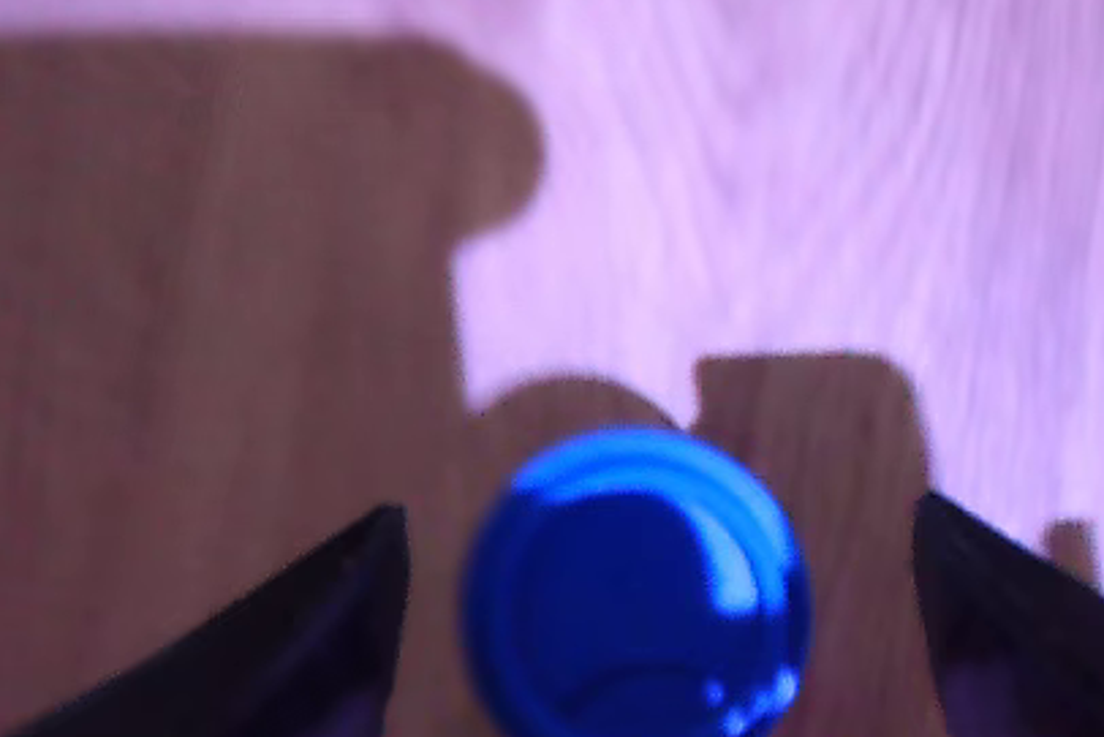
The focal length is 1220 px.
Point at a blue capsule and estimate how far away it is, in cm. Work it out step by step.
Pixel: (632, 613)
Edges: (460, 611), (808, 611)
Apparent size = 808 - 460 = 348 px
Physical size ≈ 3.7 cm
Depth = focal length · physical size / apparent size = 1220 · 3.7 / 348 = 13.0 cm
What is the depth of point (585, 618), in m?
0.126
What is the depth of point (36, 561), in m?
0.164
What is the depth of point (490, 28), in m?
0.180
